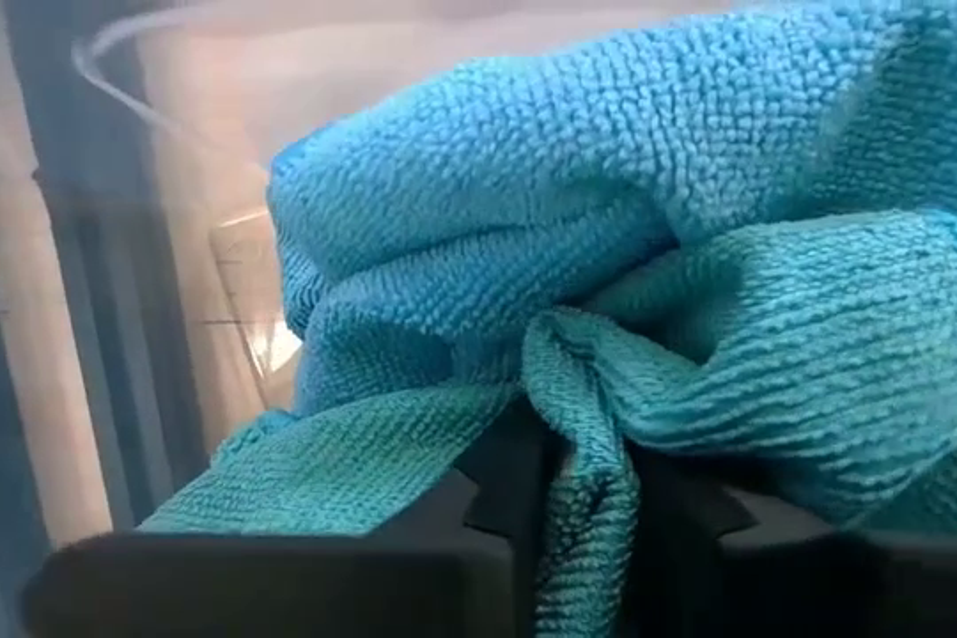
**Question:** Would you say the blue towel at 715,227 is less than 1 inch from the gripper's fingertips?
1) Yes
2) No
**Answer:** 2) No

